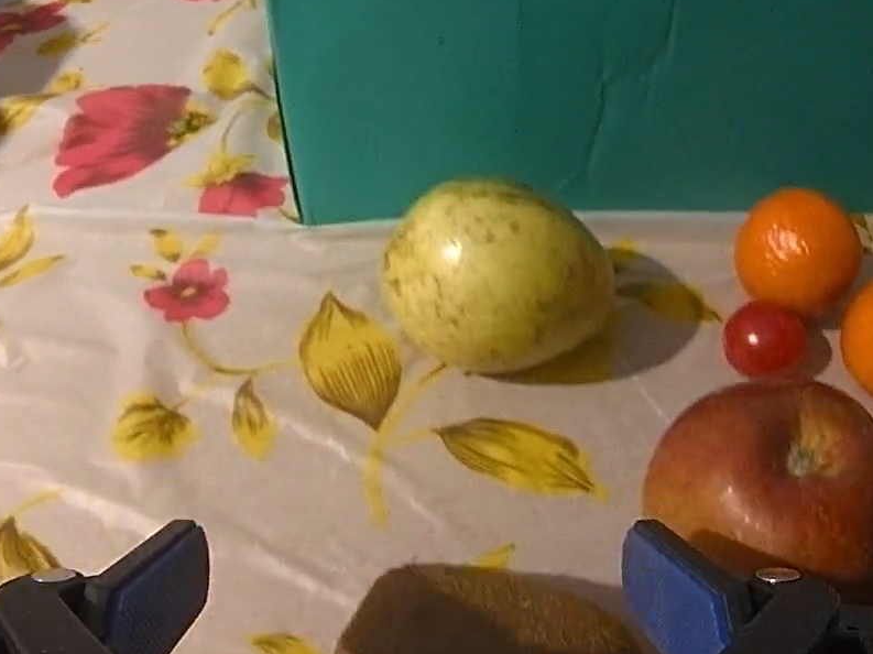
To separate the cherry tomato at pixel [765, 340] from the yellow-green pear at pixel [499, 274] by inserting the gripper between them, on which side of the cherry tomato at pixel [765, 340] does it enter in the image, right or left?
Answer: Left
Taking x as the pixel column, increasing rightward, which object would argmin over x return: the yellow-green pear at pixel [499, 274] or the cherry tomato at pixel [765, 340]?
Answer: The yellow-green pear
